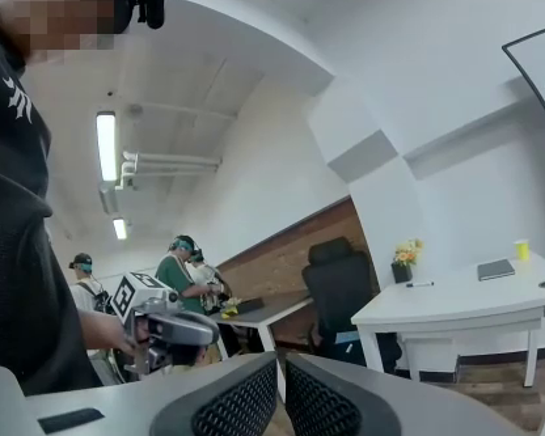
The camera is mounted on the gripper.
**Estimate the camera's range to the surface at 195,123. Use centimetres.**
235.7 cm

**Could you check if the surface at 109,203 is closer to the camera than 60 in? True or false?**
False

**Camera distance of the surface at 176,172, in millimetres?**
2593 mm

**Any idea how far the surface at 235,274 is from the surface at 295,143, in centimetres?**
210.7 cm

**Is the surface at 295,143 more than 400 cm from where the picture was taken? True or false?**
False

